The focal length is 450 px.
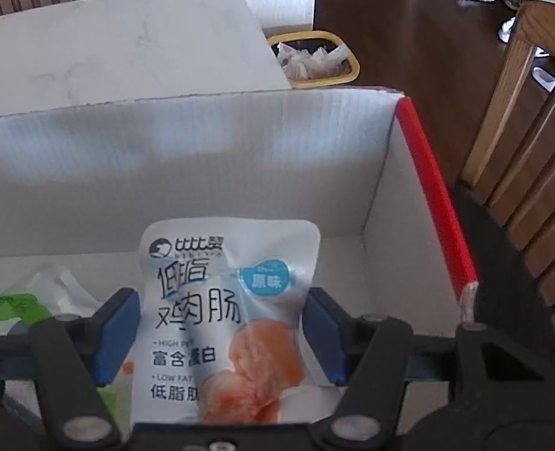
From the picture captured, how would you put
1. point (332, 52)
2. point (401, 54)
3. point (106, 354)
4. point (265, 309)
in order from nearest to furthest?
point (106, 354)
point (265, 309)
point (332, 52)
point (401, 54)

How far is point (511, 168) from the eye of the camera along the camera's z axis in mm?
629

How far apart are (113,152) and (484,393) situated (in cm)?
18.3

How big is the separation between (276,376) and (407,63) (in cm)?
177.1

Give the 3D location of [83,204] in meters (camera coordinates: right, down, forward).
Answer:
(-0.101, -0.010, 0.223)

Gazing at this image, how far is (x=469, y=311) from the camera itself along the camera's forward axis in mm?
141

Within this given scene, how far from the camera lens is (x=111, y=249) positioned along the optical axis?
0.846 feet

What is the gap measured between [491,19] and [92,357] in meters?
2.390

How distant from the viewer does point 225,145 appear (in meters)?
0.203

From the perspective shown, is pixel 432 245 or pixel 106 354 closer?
pixel 106 354

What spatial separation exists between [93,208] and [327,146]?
0.125 meters

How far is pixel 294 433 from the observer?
58 mm

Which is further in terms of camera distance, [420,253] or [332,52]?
[332,52]

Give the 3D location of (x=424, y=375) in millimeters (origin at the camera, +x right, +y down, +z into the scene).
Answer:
(33, 33, 92)

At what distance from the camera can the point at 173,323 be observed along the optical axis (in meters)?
0.143

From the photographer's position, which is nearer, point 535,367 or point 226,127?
point 535,367

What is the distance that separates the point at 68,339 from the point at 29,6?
118.5 cm

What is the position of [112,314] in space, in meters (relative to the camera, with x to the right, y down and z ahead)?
(-0.042, 0.024, 0.112)

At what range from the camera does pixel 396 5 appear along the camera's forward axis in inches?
76.70

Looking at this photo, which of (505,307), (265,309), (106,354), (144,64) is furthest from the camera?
(505,307)

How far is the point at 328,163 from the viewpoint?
8.60 inches

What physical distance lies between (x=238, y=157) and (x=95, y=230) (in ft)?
0.315

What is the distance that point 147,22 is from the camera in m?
0.412
